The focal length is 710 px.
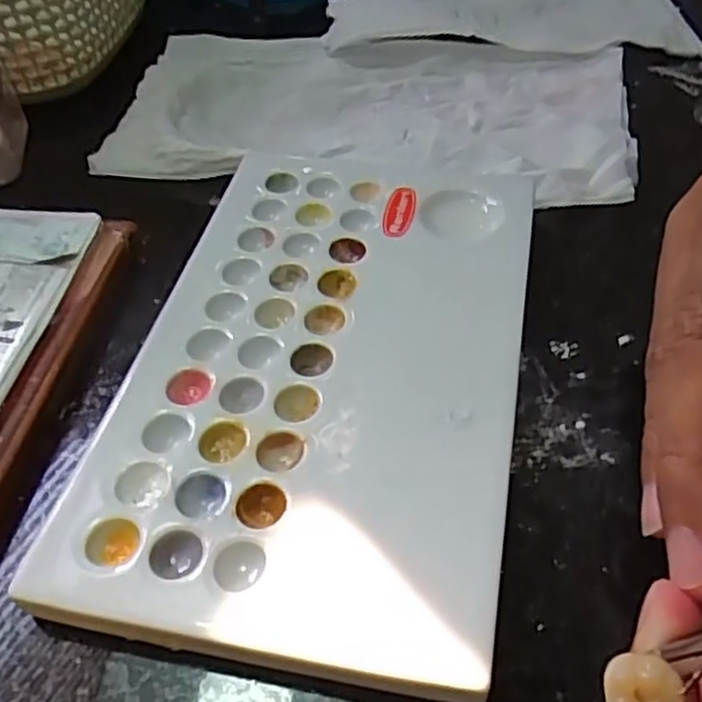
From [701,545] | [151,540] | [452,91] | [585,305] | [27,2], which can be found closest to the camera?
[701,545]

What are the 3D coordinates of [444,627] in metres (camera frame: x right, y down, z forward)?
(0.018, 0.051, 0.130)

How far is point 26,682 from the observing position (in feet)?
0.458

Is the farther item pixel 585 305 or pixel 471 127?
pixel 471 127

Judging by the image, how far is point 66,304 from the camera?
196 mm

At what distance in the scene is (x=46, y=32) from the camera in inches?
10.13

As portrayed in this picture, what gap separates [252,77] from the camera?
0.287 meters

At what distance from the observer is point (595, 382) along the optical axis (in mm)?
181

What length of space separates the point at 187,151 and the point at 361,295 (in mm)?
90

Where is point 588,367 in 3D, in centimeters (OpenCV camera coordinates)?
(6.3, 0.4, 18.4)

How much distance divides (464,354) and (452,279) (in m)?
0.027

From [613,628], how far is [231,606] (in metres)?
0.076

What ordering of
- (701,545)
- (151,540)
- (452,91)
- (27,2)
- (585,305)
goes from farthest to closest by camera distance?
1. (452,91)
2. (27,2)
3. (585,305)
4. (151,540)
5. (701,545)

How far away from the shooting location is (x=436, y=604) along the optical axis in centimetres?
13.3

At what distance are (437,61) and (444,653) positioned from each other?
23.2 centimetres

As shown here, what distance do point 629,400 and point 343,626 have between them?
0.093 meters

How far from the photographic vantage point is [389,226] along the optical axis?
208mm

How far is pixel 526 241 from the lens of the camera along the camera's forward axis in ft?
0.657

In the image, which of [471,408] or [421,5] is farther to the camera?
[421,5]

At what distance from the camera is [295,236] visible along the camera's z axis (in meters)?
0.209

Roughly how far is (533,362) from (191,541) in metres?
0.097

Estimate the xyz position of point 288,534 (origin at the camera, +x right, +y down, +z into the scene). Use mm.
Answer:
(-13, 38, 146)
